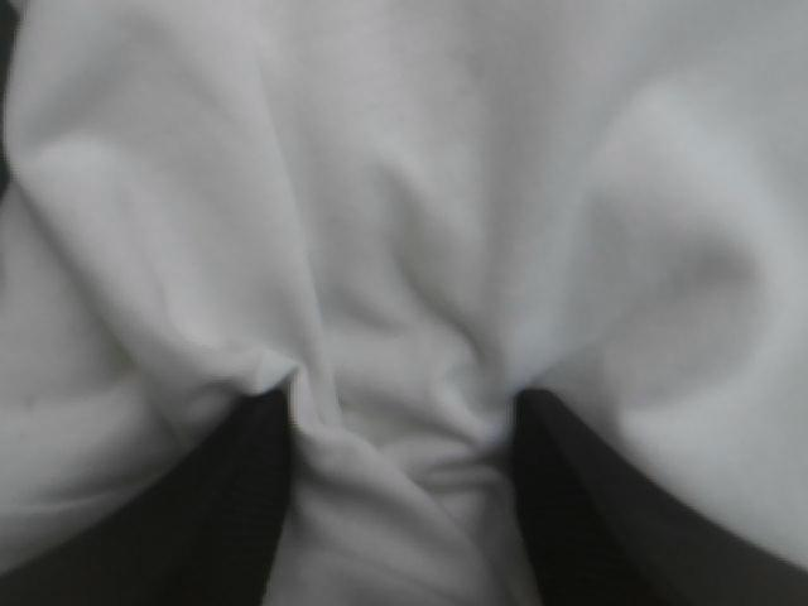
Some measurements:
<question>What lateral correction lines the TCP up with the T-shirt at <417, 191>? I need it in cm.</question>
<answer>right: 0.2 centimeters</answer>
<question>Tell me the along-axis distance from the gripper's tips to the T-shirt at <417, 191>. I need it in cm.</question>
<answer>1.0 centimeters</answer>
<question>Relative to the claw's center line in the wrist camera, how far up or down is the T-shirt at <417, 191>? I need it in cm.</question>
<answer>up: 4.6 centimeters</answer>
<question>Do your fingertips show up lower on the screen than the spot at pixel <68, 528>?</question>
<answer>no</answer>
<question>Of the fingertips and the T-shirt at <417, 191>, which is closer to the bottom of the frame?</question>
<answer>the fingertips</answer>
